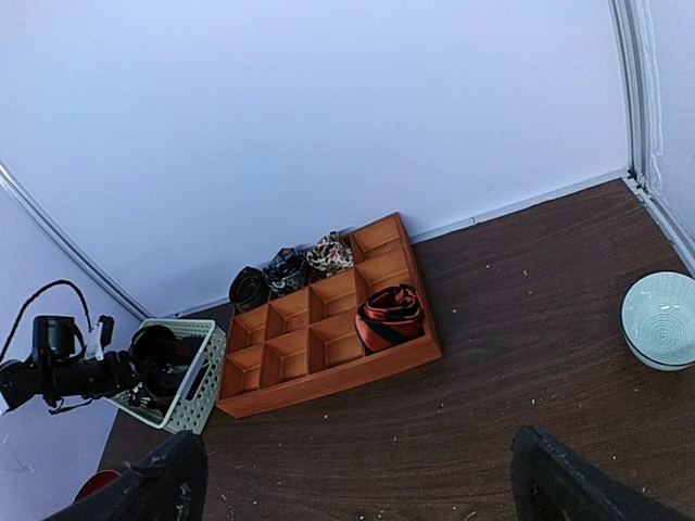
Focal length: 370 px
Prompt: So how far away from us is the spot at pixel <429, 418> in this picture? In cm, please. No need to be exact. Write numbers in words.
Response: forty centimetres

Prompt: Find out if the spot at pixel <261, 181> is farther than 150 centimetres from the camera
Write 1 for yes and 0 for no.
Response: 0

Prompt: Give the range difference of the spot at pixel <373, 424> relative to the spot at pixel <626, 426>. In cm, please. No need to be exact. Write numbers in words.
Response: fifteen centimetres

